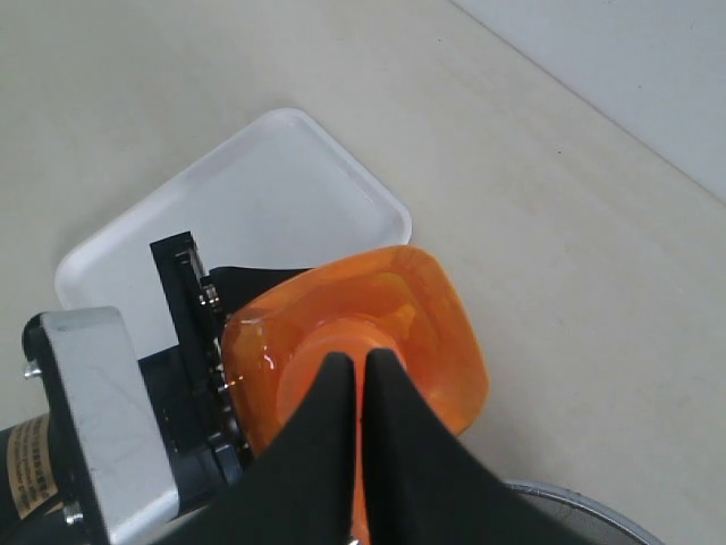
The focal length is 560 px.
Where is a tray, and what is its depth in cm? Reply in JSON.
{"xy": [271, 193], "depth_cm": 44.3}
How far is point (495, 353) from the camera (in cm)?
35.9
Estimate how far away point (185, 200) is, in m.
0.456
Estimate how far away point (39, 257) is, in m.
0.459
